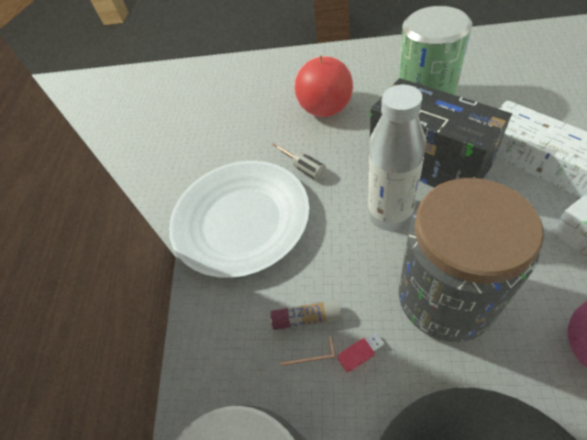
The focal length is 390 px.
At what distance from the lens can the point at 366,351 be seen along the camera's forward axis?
13.27 inches

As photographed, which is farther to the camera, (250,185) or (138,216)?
(250,185)

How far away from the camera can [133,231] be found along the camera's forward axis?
1.139 feet

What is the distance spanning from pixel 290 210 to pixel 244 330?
0.460 ft

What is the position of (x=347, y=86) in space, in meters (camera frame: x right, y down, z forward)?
(0.068, -0.168, 0.487)

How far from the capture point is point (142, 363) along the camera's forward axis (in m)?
0.330

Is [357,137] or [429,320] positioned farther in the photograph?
[357,137]

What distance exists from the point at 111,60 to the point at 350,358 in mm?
2173

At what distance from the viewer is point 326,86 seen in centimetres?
47.7

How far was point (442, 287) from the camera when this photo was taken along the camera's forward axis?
0.871 ft

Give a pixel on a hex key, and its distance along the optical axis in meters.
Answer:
(313, 358), 0.346 meters

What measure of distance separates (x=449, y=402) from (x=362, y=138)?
0.318m

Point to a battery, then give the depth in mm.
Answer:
(305, 314), 355 mm

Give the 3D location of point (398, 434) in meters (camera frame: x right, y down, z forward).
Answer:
(0.079, 0.163, 0.292)

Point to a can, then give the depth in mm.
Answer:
[435, 47], 419 mm

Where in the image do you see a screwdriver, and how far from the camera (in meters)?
(306,164), 0.459 meters

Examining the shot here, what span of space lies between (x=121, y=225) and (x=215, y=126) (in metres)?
0.267

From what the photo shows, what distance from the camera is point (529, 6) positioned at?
68.97 inches

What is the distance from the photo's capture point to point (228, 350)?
364 millimetres

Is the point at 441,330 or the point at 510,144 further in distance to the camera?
the point at 510,144

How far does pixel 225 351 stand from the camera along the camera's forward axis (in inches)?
14.35
